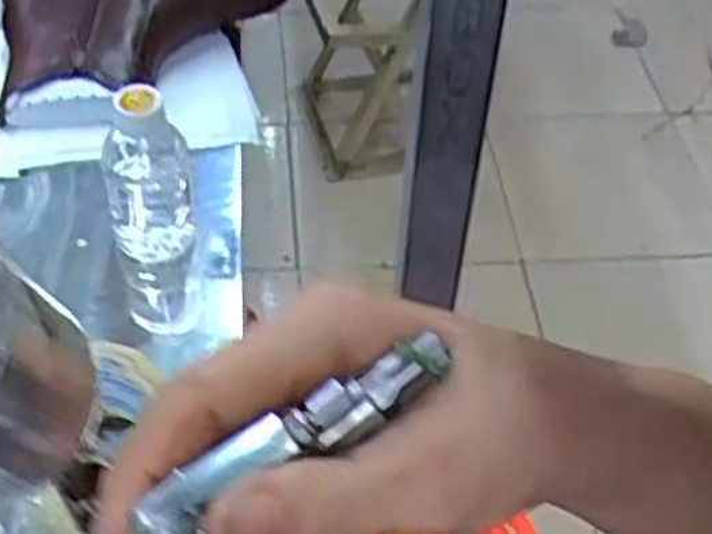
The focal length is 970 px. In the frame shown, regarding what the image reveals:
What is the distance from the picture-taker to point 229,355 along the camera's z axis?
23.7 centimetres

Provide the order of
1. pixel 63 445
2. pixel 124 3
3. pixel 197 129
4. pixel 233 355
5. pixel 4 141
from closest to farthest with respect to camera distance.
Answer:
pixel 63 445, pixel 233 355, pixel 4 141, pixel 124 3, pixel 197 129

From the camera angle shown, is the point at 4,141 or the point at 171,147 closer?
the point at 171,147

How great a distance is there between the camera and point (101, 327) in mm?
778

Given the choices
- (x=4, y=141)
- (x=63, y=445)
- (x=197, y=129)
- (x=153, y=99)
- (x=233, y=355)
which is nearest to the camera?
(x=63, y=445)

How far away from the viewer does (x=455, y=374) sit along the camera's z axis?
243mm

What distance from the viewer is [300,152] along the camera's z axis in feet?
8.643

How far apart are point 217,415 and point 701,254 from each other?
1.725 m

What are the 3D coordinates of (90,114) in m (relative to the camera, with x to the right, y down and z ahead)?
(-0.224, -0.128, 0.806)

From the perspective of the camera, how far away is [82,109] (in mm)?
810

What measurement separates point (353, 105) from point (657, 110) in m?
0.777

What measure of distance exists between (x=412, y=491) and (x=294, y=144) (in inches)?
97.61

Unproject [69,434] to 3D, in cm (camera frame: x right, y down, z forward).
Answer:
(-6.5, 3.8, 21.7)

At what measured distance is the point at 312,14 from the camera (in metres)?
2.715

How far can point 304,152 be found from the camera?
264.3 cm

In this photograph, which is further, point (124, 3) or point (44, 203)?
point (124, 3)

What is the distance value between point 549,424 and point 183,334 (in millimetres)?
559

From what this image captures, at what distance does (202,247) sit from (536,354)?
51.8cm

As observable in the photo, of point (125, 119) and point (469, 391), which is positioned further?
point (125, 119)

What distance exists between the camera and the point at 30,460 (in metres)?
0.211

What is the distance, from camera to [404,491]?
0.224 meters

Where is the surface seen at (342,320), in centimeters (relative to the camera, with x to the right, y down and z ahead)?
(-0.4, 1.4, 25.0)

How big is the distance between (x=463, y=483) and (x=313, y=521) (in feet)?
0.127
